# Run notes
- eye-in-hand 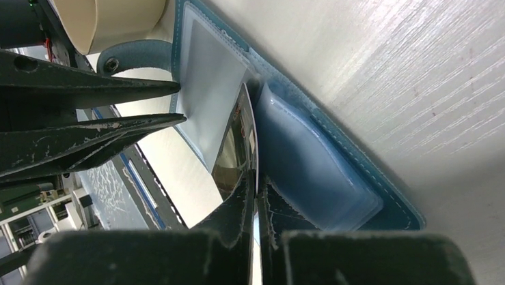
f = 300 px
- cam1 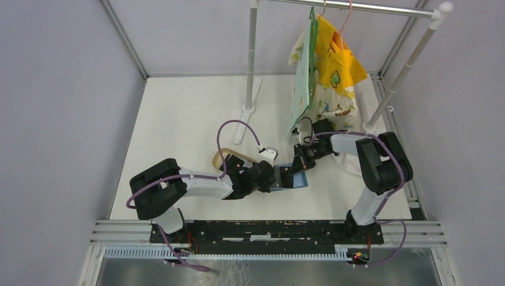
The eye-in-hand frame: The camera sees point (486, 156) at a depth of 3.2 inches.
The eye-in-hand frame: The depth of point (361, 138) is 4.4 inches.
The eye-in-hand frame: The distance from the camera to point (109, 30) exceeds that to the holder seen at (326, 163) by 2.1 inches.
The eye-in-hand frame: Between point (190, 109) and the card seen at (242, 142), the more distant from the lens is point (190, 109).
